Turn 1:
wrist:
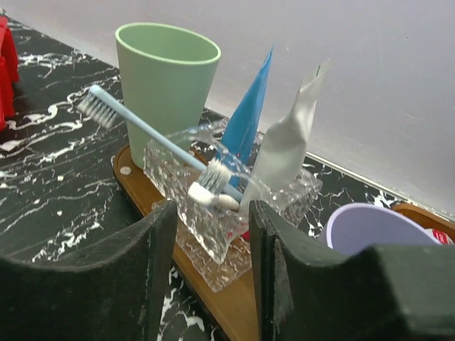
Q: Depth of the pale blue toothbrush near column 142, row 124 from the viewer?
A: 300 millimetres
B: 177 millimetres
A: B
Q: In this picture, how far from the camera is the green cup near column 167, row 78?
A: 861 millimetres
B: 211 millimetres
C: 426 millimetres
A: B
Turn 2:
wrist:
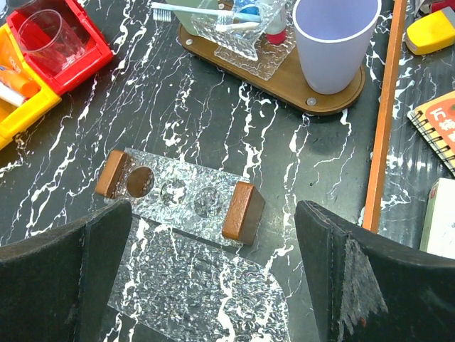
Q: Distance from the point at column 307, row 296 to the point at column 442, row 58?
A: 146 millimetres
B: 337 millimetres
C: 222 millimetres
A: B
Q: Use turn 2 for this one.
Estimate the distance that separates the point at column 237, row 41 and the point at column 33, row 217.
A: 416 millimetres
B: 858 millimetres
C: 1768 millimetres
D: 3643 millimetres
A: A
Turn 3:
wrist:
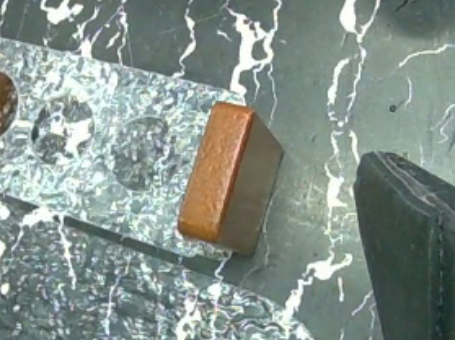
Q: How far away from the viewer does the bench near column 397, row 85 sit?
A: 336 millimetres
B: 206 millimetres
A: A
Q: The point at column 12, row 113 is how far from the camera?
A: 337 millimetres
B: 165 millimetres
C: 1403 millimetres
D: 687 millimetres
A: A
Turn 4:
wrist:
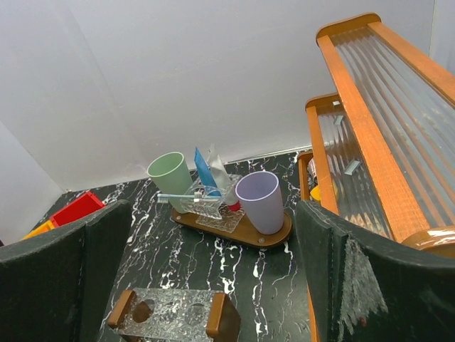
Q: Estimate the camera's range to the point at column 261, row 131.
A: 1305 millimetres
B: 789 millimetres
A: B
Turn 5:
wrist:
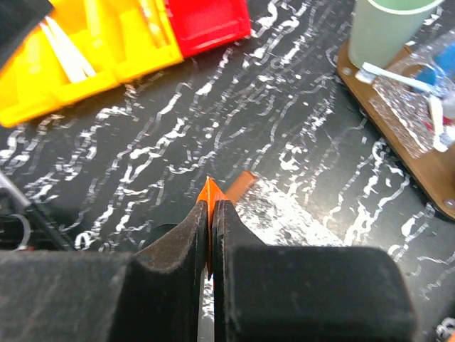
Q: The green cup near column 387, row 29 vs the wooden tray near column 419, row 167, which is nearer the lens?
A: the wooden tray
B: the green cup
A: B
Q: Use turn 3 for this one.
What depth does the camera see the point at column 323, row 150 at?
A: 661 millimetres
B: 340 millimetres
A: B
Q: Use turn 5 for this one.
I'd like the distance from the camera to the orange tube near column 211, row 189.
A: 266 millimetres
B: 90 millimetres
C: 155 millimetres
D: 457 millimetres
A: C
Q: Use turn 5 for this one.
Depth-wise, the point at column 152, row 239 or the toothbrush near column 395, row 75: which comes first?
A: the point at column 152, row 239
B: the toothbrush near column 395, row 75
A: B
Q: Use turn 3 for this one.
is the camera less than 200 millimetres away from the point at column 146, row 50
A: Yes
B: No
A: B
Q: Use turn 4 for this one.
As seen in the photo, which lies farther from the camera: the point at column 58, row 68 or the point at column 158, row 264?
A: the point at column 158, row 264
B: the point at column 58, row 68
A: B
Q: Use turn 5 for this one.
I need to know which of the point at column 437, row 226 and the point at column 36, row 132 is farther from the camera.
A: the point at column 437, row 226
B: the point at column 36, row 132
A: B
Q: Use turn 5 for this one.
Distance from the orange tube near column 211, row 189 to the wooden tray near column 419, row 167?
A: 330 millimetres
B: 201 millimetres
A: A
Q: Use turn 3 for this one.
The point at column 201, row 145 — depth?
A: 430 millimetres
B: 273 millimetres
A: B
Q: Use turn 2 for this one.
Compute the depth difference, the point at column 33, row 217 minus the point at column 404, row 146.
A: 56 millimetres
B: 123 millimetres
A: B
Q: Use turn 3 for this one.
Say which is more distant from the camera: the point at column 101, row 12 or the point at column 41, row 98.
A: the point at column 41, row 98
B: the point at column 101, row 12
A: B
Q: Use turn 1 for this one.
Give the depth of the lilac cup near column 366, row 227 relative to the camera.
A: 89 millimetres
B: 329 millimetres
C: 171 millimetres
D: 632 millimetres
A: C
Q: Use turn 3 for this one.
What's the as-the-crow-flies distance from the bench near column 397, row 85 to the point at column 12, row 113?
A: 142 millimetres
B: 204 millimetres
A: B
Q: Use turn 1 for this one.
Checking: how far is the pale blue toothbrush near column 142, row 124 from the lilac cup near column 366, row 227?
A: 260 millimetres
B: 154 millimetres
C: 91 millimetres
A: B
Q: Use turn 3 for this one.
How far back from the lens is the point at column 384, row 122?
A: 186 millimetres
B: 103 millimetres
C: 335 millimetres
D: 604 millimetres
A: C
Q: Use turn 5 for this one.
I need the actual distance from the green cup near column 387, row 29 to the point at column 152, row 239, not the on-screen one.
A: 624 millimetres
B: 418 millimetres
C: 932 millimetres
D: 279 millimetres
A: B
